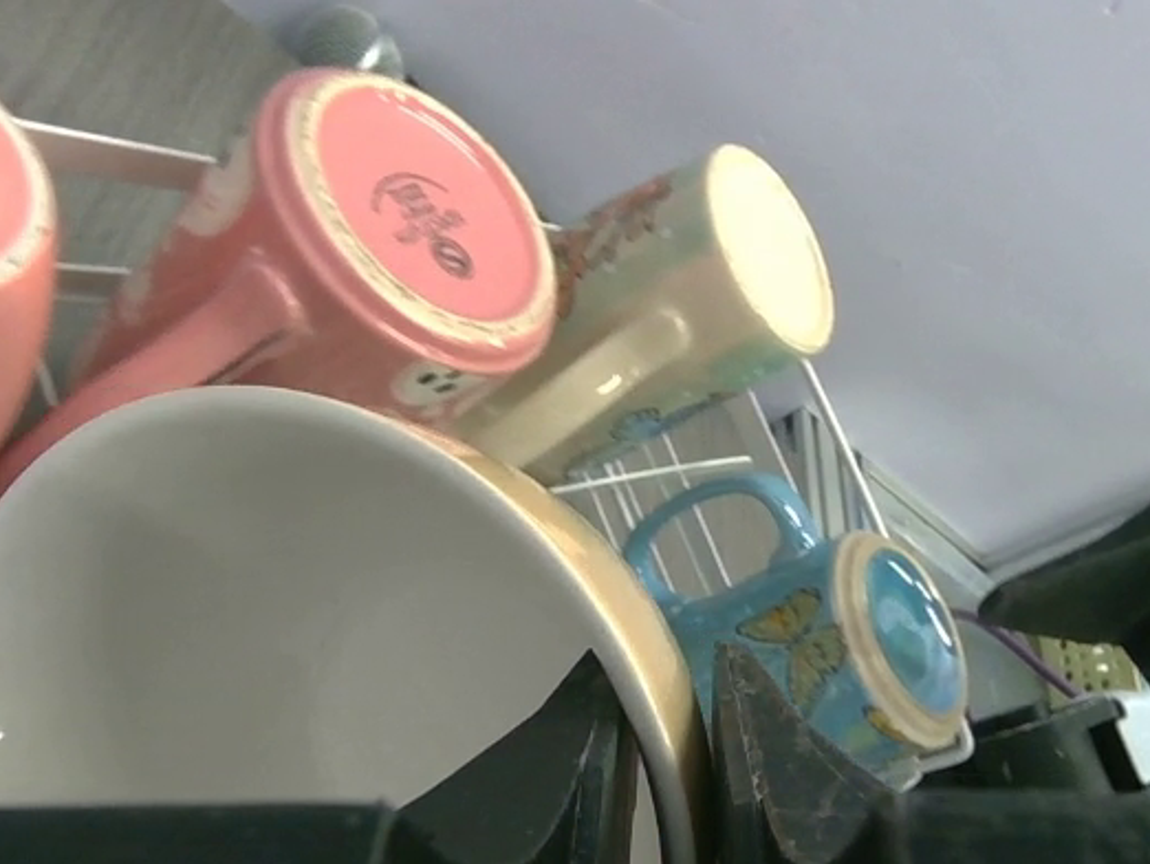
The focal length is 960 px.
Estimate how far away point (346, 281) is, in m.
0.204
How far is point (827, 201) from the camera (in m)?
0.576
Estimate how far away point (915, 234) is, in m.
0.597
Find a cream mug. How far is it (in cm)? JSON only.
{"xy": [692, 263], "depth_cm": 29.2}
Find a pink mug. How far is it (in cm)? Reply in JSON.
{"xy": [342, 281], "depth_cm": 20.4}
